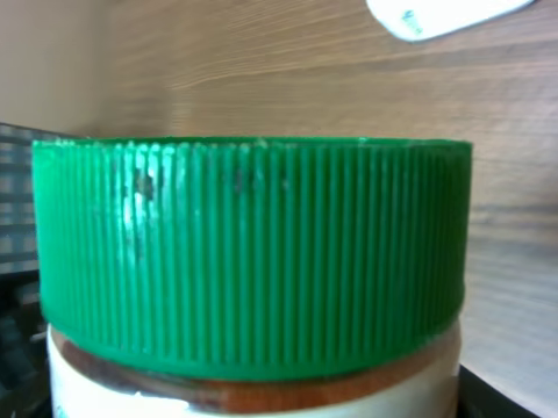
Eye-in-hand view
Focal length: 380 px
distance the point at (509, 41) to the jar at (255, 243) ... 26.6cm
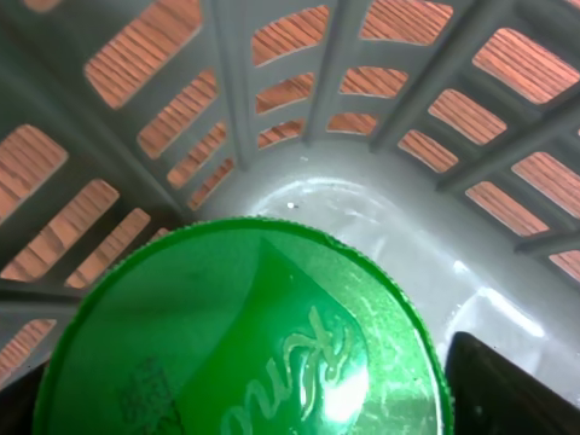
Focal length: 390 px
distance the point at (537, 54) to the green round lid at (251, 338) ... 23.2cm
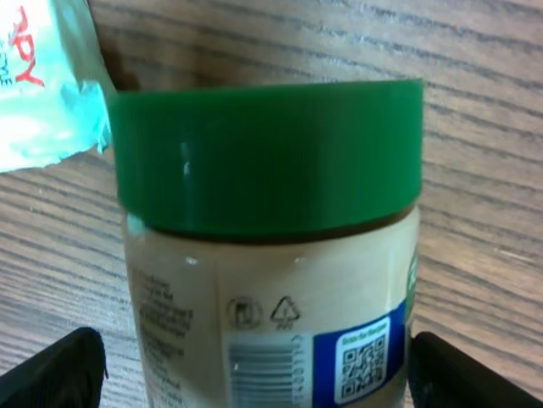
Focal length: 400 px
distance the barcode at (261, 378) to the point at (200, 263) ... 2.3cm
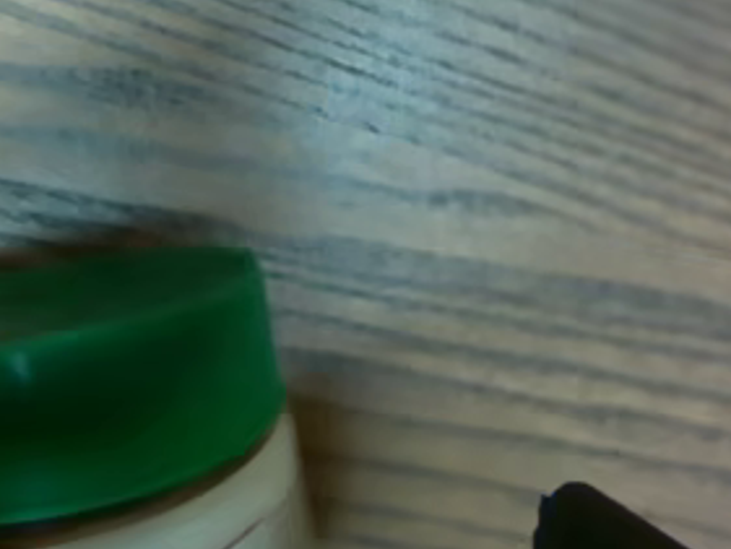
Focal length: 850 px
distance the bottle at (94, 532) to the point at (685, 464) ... 12.5cm
